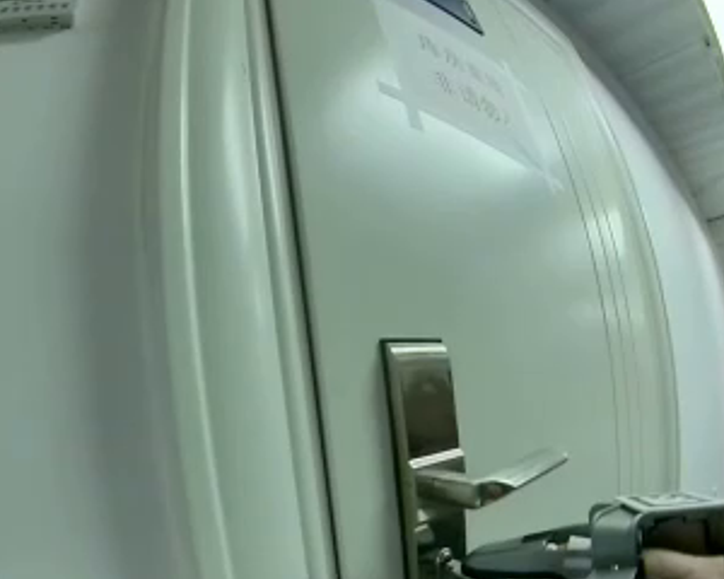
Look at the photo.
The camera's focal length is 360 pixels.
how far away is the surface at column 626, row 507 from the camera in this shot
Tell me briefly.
Looks like 194mm.
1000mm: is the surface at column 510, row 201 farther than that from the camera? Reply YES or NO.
NO
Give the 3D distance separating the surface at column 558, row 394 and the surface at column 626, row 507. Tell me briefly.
Somewhere around 249mm.
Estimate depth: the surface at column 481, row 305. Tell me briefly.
Roughly 382mm from the viewpoint.
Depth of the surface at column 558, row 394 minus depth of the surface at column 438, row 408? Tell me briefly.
Around 141mm deeper.
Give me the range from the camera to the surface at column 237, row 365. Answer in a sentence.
I'd estimate 210mm.
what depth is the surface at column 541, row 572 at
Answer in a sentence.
I'd say 182mm.
